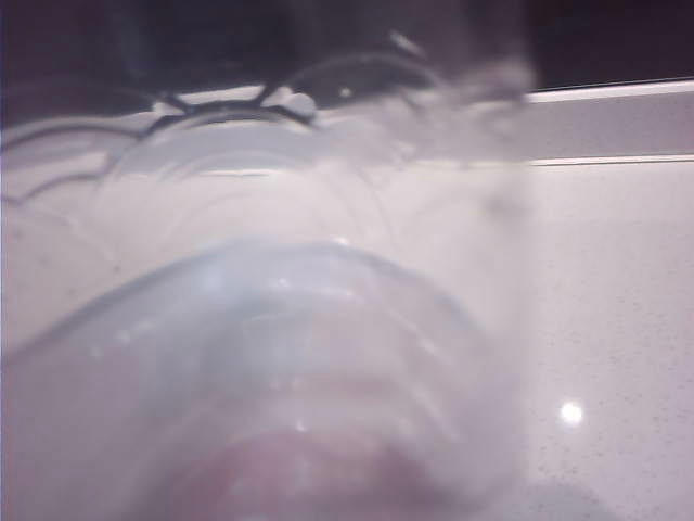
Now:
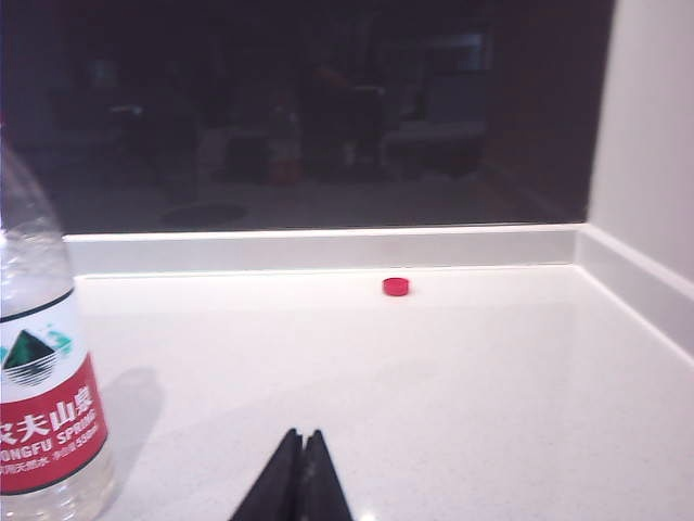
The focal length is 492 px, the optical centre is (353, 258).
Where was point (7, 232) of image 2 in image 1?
out of view
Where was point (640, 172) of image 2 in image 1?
out of view
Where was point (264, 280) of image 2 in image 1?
[565, 178]
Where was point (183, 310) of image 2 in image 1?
[453, 236]
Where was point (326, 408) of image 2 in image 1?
out of view
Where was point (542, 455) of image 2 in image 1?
out of view
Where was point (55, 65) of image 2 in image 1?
out of view
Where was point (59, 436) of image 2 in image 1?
out of view
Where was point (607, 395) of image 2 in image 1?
out of view
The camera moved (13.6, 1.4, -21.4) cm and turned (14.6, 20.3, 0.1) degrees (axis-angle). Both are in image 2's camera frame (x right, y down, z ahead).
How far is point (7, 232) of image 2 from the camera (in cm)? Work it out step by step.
In image 1: out of view, so can't triangulate
Estimated depth ≈ 22.2 cm
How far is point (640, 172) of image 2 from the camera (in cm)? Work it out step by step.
In image 1: out of view, so can't triangulate
Estimated depth ≈ 55.0 cm
